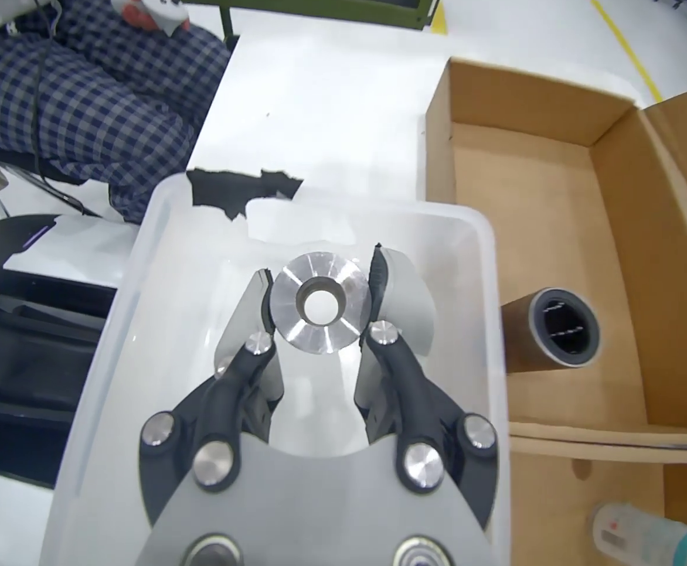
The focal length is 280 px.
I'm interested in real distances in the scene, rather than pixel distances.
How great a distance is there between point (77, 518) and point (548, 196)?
0.436 m

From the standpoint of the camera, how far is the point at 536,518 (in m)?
0.202

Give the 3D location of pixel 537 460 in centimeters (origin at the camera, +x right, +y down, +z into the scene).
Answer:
(14.9, 13.7, 21.5)

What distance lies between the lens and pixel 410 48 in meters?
0.368

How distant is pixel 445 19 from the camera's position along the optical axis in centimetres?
145.3

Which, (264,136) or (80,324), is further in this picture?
(80,324)

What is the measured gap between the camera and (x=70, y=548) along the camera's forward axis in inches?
4.35

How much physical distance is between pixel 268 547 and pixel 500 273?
0.272 m

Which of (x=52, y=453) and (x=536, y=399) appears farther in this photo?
(x=52, y=453)

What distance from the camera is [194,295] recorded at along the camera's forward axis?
0.749 feet

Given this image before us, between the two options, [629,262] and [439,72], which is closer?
[629,262]

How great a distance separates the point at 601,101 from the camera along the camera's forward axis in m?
0.275

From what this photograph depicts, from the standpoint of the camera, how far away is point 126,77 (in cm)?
43.6

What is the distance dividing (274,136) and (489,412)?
1.031ft

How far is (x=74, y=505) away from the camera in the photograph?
0.364 ft

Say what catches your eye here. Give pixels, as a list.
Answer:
- clear bin [487, 302]
- metal disc [342, 330]

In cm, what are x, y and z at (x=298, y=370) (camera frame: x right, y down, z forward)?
(-3.8, 7.0, 22.5)

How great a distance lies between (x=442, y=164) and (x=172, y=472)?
267 millimetres
